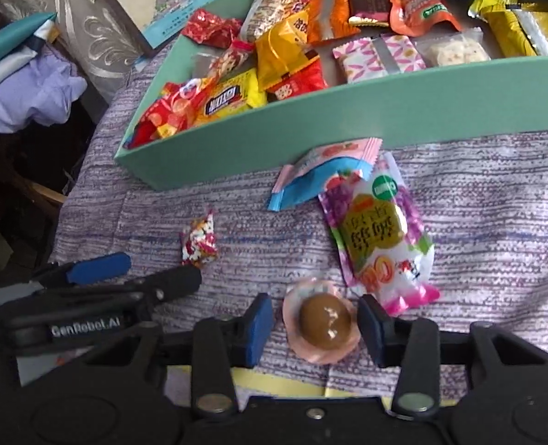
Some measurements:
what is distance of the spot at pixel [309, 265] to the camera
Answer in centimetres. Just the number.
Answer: 19.4
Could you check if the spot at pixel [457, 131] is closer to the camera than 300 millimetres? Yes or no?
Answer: Yes
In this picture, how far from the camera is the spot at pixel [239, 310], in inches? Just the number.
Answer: 8.0
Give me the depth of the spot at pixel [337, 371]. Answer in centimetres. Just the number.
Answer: 15.7
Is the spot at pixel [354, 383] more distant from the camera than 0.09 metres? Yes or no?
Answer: Yes
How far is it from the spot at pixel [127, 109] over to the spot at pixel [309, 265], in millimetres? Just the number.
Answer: 379
